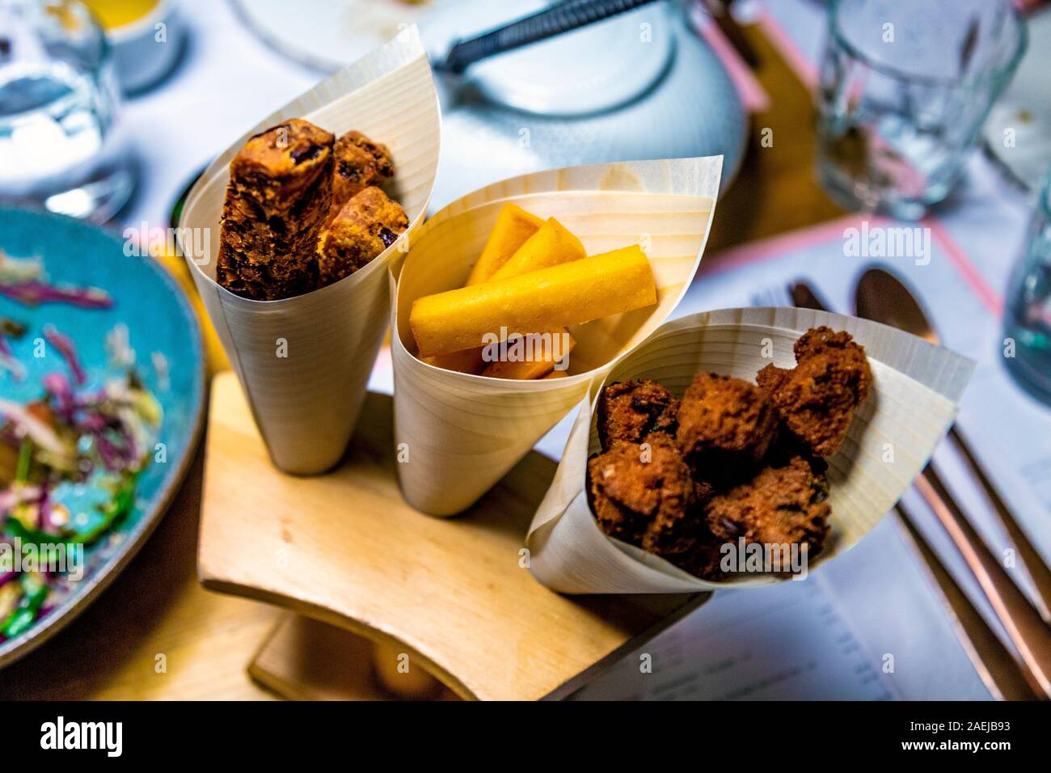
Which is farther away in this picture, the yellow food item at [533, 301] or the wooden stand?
The wooden stand.
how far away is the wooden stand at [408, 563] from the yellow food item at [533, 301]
5.2 inches.
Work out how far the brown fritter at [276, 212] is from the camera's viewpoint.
15.6 inches.
